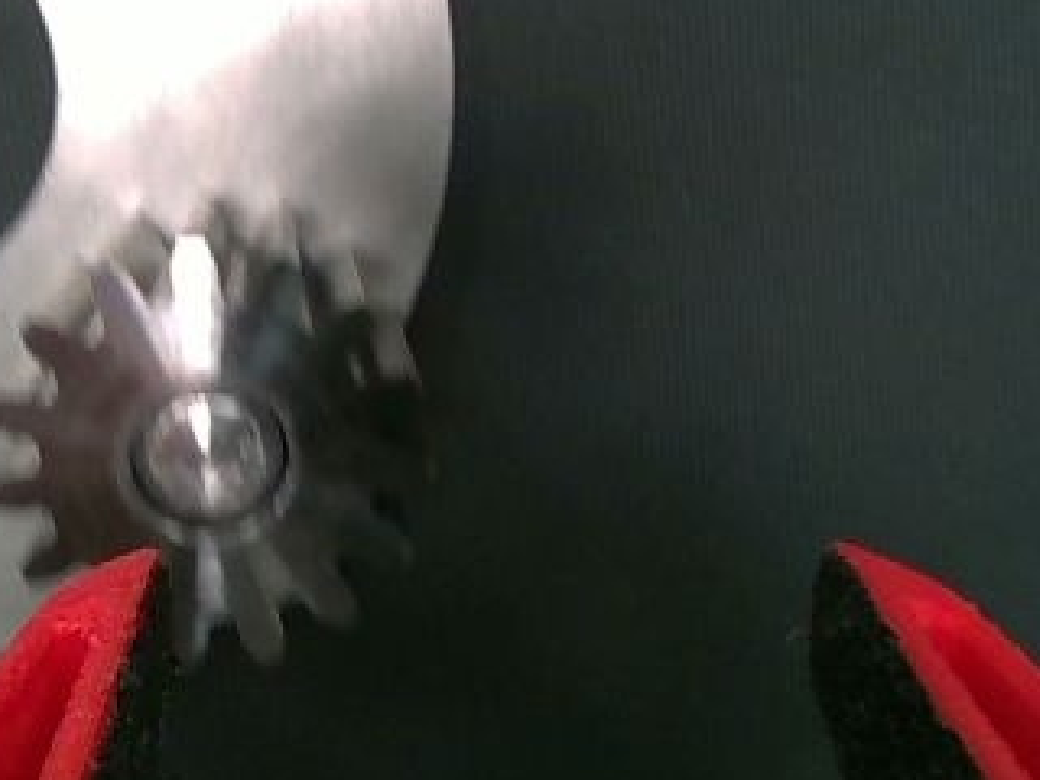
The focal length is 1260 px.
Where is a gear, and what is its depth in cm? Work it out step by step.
Position in the image: (229, 420)
Edges: (28, 325), (396, 524)
Size in the image = √((396 − 28)² + (524 − 325)²) = 418 px
True size ≈ 4.0 cm
Distance from the camera = focal length × true size / size in the image = 1260 × 4.0 / 418 = 12.1 cm
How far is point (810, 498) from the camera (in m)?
0.161
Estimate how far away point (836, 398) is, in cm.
15.9
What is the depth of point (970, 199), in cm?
15.5
